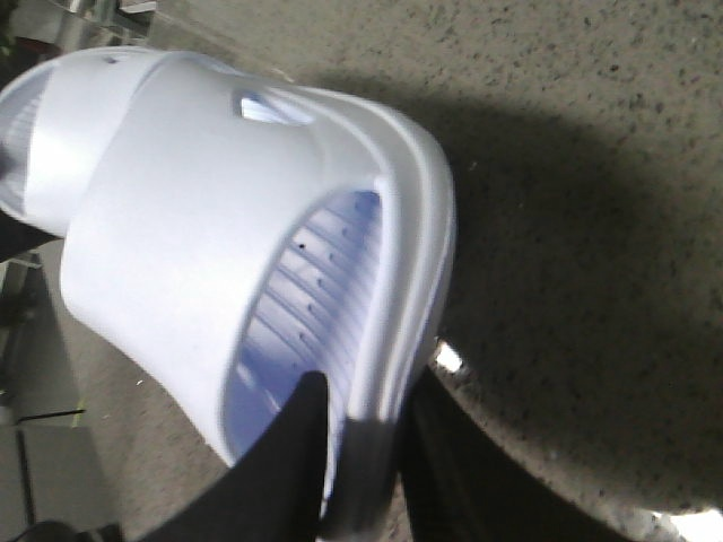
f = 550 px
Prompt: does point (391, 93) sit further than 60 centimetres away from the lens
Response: no

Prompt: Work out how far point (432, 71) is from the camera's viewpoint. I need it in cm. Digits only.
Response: 26.5

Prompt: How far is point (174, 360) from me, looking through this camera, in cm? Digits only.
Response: 14.8

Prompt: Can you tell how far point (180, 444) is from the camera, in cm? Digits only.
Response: 38.5

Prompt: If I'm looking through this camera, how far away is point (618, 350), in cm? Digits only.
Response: 16.8

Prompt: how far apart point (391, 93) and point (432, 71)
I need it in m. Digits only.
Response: 0.028

